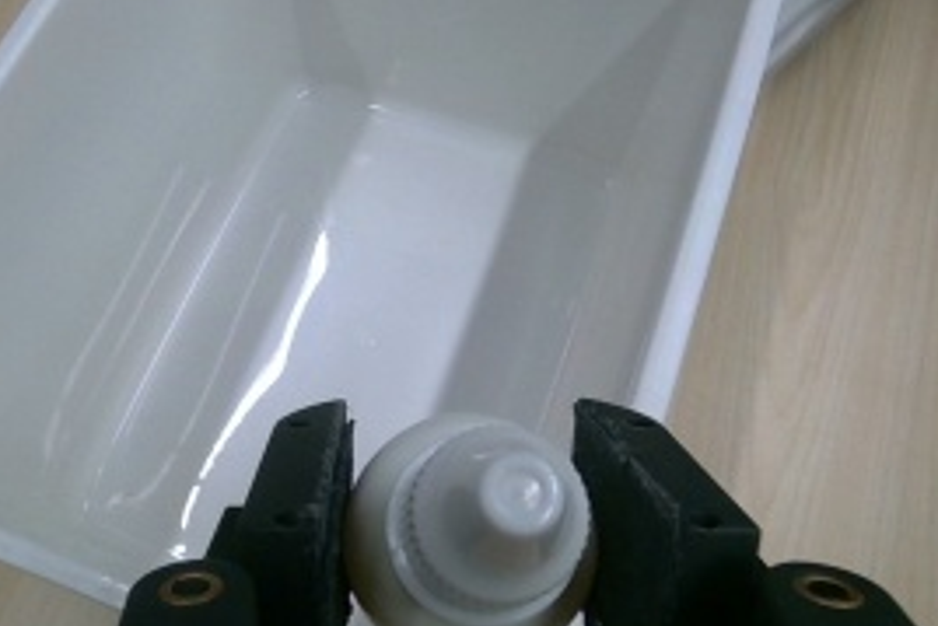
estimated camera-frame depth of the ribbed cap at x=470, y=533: 8 cm
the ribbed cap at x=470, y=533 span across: 2 cm
